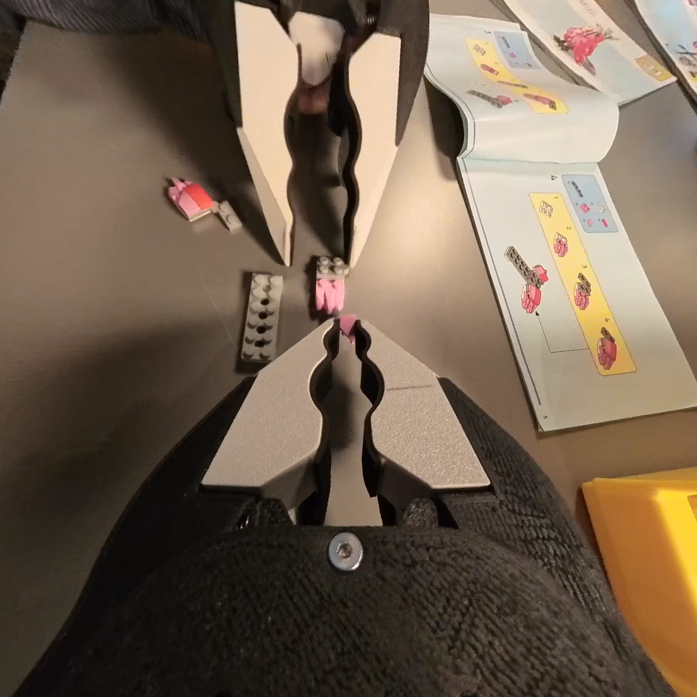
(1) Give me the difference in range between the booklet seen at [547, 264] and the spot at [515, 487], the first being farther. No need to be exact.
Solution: 14cm
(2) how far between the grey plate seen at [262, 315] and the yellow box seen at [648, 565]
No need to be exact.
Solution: 20cm
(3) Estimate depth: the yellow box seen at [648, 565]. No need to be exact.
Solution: 11cm
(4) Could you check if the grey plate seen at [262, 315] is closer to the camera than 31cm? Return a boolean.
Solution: true
